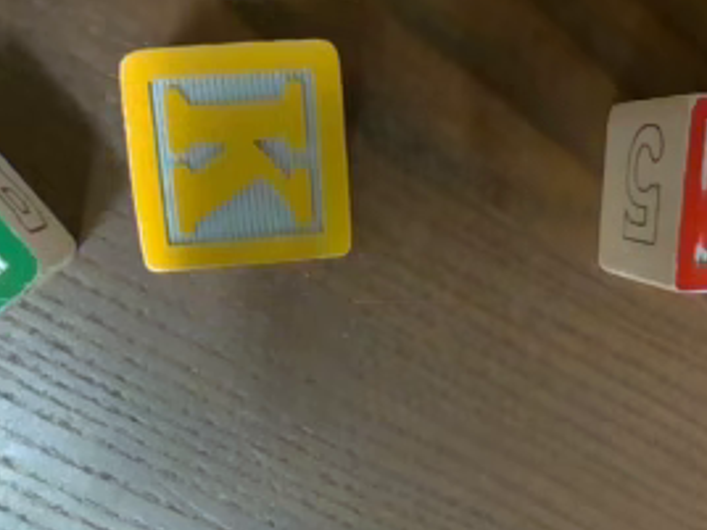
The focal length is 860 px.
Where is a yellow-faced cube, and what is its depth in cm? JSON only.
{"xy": [233, 104], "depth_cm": 11.8}
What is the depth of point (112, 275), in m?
0.151
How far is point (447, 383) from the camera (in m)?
0.165
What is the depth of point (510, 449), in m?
0.170
